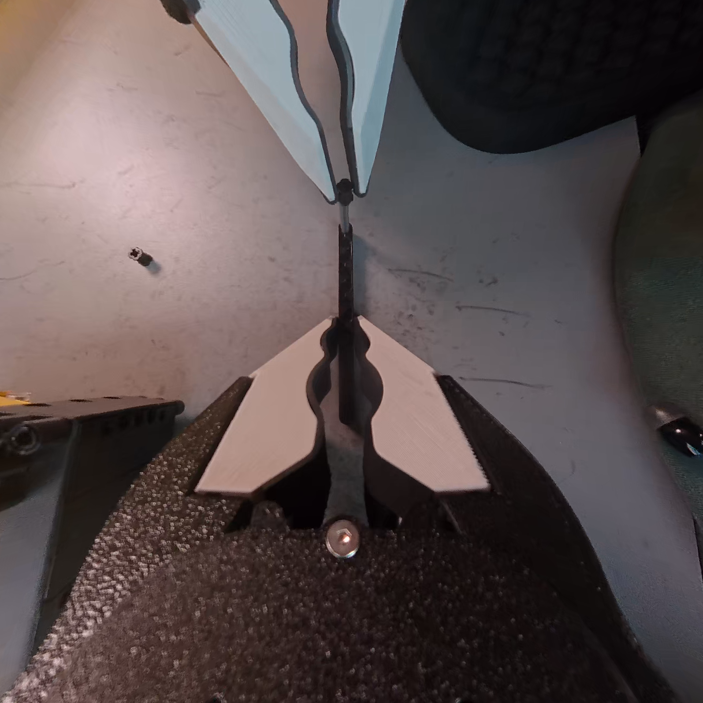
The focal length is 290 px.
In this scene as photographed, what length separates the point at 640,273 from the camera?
139mm

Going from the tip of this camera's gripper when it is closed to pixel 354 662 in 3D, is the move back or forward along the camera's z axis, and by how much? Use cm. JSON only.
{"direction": "back", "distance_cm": 11.3}

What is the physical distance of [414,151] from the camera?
0.169 metres

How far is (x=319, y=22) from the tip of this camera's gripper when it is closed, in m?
0.193

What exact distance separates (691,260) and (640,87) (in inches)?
4.31

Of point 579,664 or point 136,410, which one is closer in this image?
point 579,664

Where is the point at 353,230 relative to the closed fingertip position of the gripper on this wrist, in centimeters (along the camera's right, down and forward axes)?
(0.1, -5.2, 1.0)

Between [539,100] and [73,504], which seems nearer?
[73,504]

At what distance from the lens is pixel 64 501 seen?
0.078 m

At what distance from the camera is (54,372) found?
0.152 meters

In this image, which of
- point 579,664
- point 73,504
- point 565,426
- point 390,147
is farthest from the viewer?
point 390,147

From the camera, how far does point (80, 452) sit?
8.1 cm

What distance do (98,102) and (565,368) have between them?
0.304 meters

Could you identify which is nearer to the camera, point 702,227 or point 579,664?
point 579,664

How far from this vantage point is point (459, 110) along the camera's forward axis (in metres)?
0.159

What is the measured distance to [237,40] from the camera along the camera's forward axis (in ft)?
0.289

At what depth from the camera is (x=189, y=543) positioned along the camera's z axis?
2.15 inches

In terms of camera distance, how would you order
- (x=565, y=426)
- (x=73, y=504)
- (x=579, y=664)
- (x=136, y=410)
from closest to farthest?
(x=579, y=664) → (x=73, y=504) → (x=136, y=410) → (x=565, y=426)

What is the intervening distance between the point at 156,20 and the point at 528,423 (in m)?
0.322

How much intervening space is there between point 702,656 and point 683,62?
0.288 metres

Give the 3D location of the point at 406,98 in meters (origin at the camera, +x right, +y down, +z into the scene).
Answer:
(0.033, -0.149, 0.174)

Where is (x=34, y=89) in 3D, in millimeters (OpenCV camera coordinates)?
(-191, -158, 177)

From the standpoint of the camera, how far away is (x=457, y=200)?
164 millimetres

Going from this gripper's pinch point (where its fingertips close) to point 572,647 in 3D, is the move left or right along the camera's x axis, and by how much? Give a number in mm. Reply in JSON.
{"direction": "right", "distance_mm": 30}

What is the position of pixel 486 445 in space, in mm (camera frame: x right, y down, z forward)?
(34, 24, 74)

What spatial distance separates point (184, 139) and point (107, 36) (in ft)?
0.295

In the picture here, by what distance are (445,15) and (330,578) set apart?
25.1cm
